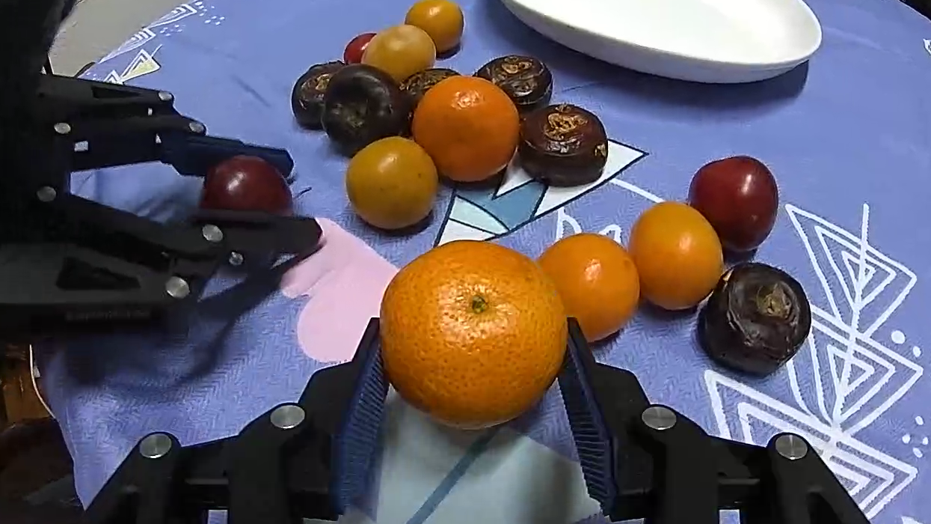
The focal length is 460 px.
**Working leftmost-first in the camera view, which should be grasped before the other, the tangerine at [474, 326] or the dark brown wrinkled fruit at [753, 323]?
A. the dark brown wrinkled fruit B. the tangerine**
B. the tangerine

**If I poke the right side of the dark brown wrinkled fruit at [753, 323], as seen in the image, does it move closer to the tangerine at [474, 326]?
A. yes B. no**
A. yes

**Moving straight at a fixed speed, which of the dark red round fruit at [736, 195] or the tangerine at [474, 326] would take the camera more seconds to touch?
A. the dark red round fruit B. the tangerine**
A. the dark red round fruit

